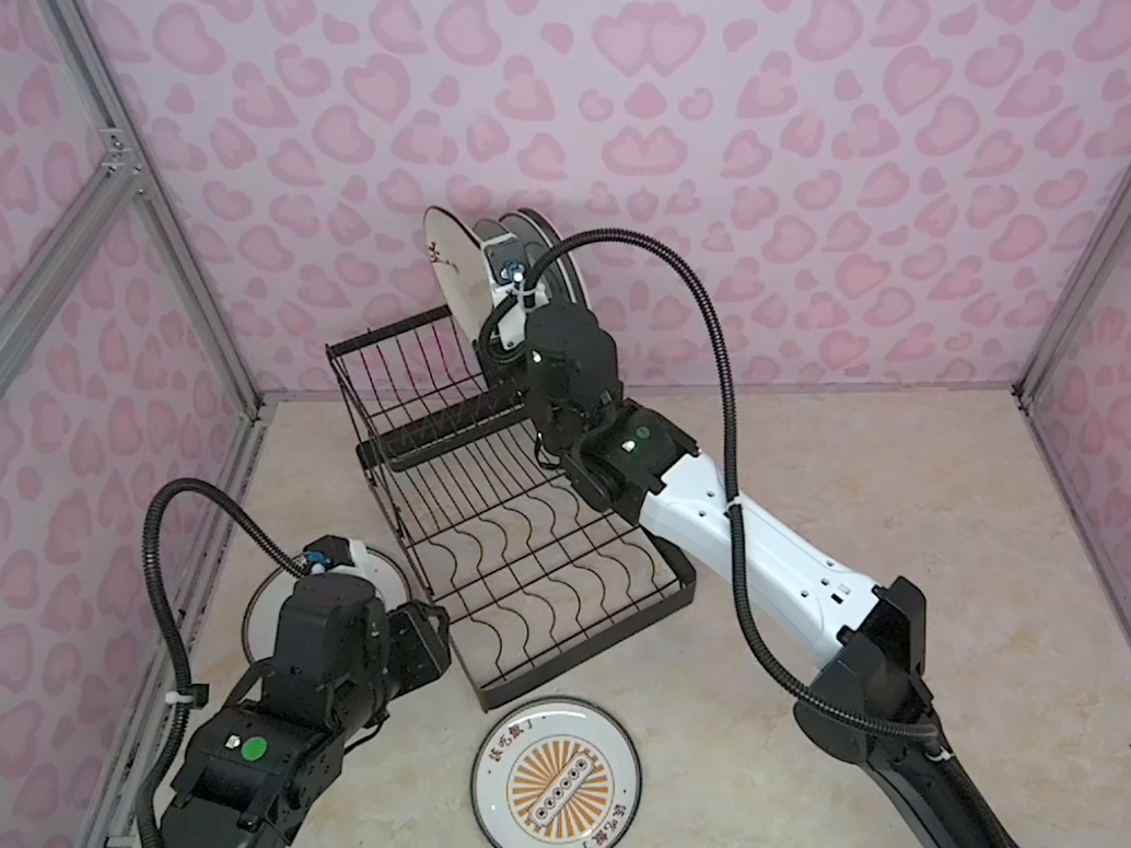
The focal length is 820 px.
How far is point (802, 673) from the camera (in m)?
0.95
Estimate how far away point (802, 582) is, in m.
0.59
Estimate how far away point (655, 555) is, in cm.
102.4
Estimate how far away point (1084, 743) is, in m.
0.89
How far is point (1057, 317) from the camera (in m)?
1.16
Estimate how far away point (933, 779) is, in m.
0.62
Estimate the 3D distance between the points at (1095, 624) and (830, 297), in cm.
53.1
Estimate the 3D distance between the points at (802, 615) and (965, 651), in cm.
49.3
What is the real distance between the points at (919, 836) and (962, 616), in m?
0.40
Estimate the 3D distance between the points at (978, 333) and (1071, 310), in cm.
12.0
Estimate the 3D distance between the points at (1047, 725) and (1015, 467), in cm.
38.5
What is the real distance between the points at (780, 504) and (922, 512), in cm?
19.2
